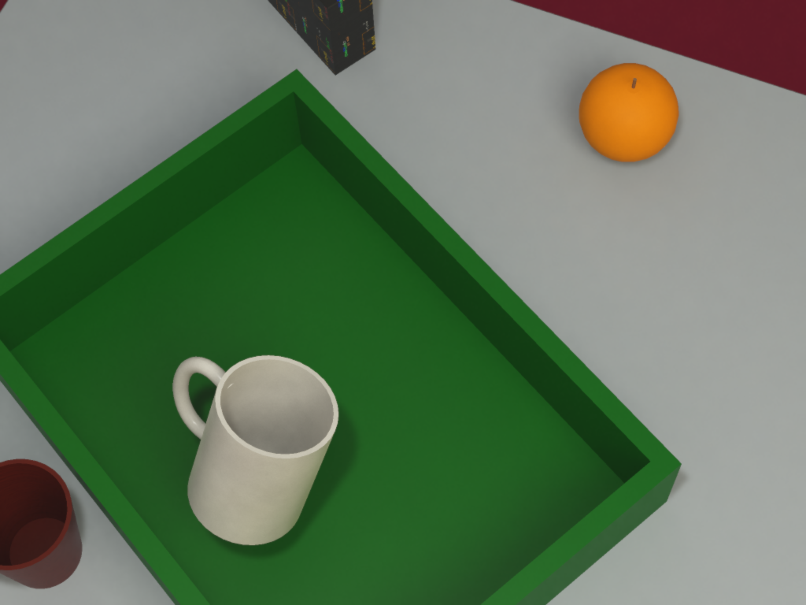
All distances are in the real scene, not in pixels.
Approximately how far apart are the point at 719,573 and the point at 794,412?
13.1 centimetres

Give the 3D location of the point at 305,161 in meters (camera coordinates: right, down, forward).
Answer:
(-0.074, -0.107, 1.180)

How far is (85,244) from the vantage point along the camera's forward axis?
42.61 inches

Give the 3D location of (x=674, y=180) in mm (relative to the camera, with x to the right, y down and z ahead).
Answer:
(205, -92, 1168)

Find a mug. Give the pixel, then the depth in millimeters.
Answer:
(268, 421), 997 millimeters

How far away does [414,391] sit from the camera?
1.10m

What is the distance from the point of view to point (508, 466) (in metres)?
1.07

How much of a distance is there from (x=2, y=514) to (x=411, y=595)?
27.7cm

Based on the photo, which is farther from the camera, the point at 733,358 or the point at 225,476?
the point at 733,358

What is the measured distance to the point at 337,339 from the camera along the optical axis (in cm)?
111.5

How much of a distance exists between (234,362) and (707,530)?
1.148 ft

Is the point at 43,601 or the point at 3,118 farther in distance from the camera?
the point at 3,118

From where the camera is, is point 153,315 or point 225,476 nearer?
point 225,476

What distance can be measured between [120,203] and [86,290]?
0.265ft

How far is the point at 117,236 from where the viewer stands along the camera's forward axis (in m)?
1.10

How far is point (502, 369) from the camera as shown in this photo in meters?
1.10

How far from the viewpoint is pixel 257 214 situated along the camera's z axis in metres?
1.16

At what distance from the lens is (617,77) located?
1.13 meters
